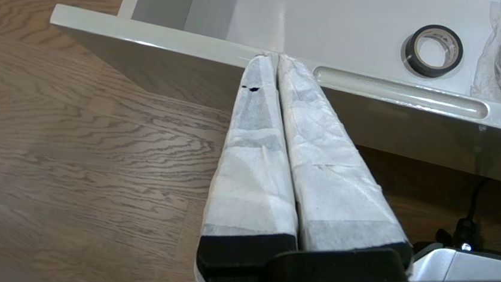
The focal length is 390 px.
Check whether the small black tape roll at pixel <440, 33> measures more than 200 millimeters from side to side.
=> No
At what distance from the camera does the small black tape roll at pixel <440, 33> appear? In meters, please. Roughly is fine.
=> ~0.49 meters
